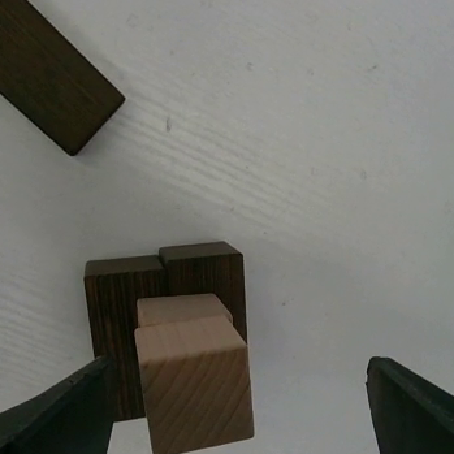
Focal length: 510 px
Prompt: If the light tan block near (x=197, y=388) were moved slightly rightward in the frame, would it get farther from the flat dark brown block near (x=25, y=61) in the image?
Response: Yes.

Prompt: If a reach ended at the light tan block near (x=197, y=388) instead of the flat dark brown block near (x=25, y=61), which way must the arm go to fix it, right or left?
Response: Left.

